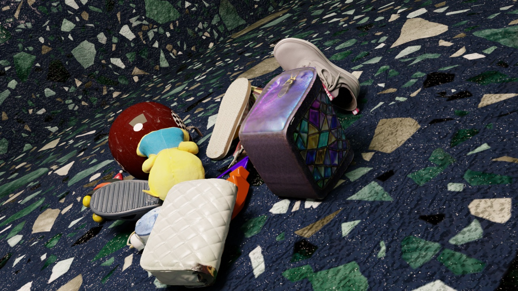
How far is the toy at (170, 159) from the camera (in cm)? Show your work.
Opposite edges: (146, 134), (164, 199)
Real size ≈ 16.1 cm
Size in pixels = √((164 - 146)² + (199 - 134)²) = 67 px
Focal length ≈ 370 px
Depth = focal length · real size / size in pixels = 370 · 16.1 / 67 = 88.9 cm
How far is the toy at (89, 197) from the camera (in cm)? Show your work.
Opposite edges: (121, 170), (95, 222)
Real size ≈ 15.6 cm
Size in pixels = √((121 - 95)² + (222 - 170)²) = 58 px
Depth = focal length · real size / size in pixels = 370 · 15.6 / 58 = 99.5 cm
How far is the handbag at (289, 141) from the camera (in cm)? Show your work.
Opposite edges: (266, 84), (322, 199)
Real size ≈ 25.2 cm
Size in pixels = √((322 - 266)² + (199 - 84)²) = 128 px
Depth = focal length · real size / size in pixels = 370 · 25.2 / 128 = 72.8 cm
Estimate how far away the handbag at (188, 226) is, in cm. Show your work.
Opposite edges: (200, 179), (174, 285)
Real size ≈ 19.9 cm
Size in pixels = √((200 - 174)² + (285 - 179)²) = 109 px
Depth = focal length · real size / size in pixels = 370 · 19.9 / 109 = 67.6 cm
